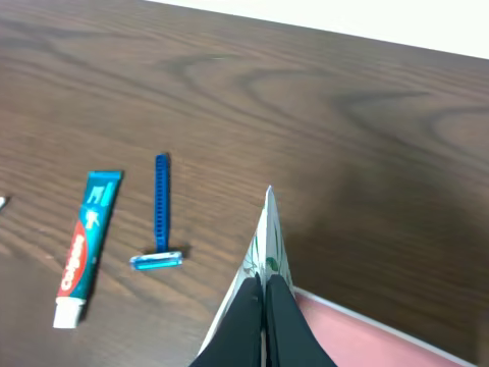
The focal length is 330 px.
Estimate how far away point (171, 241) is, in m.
0.310
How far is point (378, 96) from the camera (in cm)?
36.1
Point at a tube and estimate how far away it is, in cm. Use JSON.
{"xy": [104, 179], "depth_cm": 32.9}
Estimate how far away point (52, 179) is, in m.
0.342
